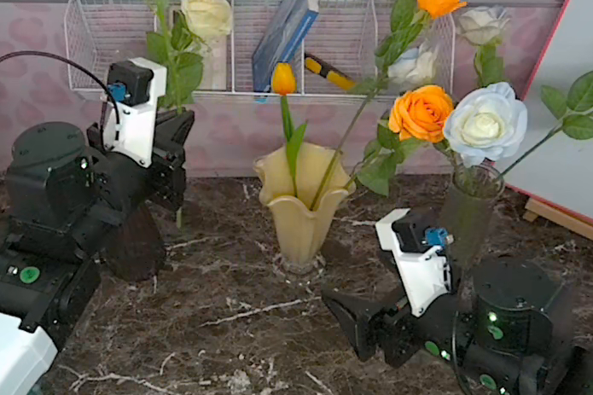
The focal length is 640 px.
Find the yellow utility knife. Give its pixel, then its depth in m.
(318, 65), 0.997 m
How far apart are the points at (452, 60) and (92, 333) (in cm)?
68.6
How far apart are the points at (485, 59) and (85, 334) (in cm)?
73.0
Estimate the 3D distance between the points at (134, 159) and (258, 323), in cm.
49.8
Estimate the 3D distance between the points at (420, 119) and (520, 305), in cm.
31.9
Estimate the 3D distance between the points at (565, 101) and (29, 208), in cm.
70.9
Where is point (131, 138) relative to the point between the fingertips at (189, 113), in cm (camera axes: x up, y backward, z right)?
-3.9, 8.9, -4.3
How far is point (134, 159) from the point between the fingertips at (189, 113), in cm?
10.8
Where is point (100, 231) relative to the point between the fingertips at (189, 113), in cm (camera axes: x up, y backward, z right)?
-12.4, 11.3, -6.6
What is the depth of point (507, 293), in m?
0.484
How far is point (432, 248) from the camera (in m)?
0.551
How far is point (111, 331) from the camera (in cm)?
102.3
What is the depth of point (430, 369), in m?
0.969
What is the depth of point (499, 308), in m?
0.475
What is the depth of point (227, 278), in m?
1.083
